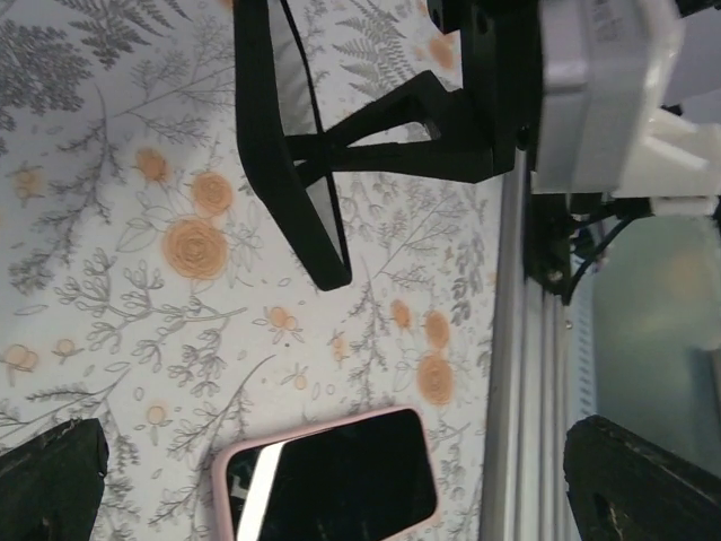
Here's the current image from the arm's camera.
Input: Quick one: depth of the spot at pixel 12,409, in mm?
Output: 201 millimeters
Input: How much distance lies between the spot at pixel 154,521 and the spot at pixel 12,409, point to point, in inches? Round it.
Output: 3 inches
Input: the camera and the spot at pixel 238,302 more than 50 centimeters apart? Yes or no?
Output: No
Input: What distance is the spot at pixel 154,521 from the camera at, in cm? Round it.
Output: 22 centimeters
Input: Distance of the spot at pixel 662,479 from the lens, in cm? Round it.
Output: 7 centimeters
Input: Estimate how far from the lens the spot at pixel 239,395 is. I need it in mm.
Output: 271 millimeters
